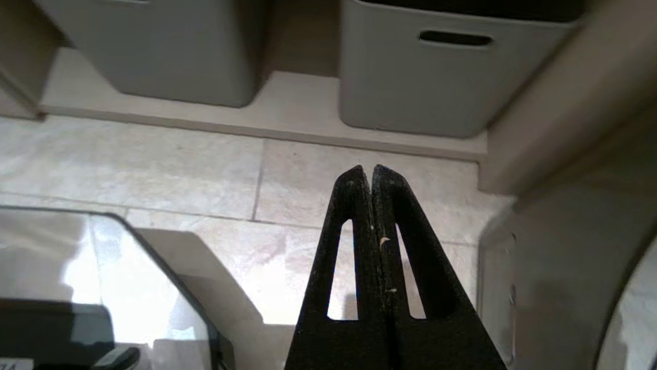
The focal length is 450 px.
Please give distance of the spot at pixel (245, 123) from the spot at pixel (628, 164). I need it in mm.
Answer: 528 mm
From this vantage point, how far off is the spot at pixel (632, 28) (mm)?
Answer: 400 mm
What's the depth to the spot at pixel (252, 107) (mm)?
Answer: 740 mm
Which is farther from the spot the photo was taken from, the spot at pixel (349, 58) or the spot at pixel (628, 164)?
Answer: The spot at pixel (349, 58)
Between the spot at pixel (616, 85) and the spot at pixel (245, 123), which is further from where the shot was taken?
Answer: The spot at pixel (245, 123)
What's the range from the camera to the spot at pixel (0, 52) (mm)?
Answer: 618 mm
